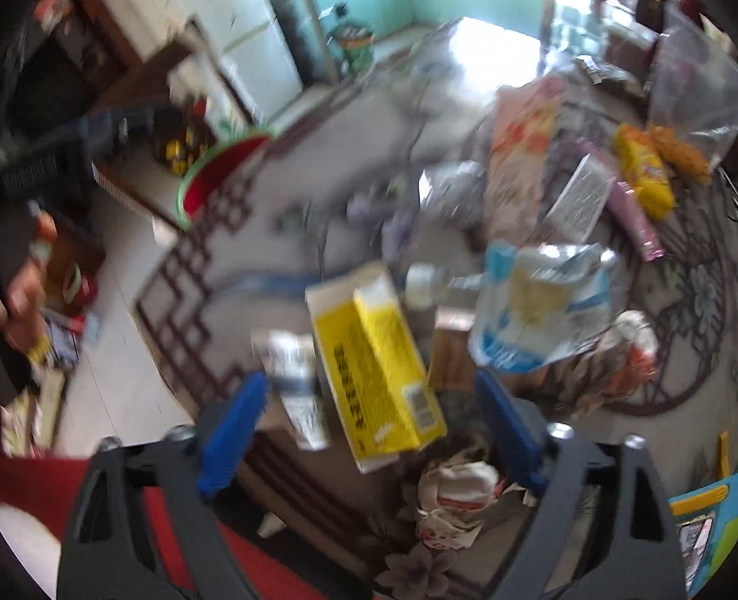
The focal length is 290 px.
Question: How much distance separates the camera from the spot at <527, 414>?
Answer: 8 centimeters

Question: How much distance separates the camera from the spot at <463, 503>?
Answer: 14 centimeters

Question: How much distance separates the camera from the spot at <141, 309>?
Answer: 30 centimeters

